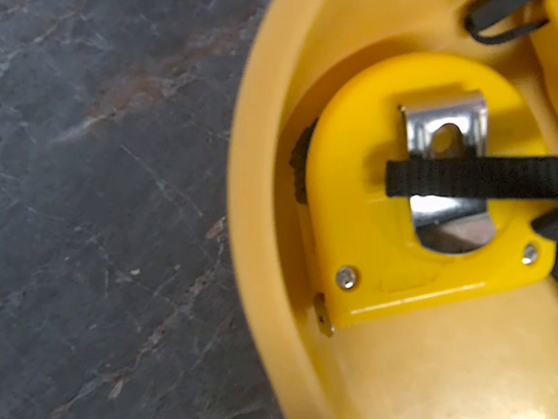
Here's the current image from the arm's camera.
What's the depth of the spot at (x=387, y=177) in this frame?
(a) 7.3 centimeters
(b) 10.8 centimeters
b
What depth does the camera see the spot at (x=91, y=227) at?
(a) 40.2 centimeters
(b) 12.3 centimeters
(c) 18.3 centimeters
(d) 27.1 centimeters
b
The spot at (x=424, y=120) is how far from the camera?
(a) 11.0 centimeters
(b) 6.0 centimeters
a
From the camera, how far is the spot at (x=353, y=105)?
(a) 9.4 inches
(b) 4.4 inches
b
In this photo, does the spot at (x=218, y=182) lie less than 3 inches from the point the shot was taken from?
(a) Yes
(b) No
b
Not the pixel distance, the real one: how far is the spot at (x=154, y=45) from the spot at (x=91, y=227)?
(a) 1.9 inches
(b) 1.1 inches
a
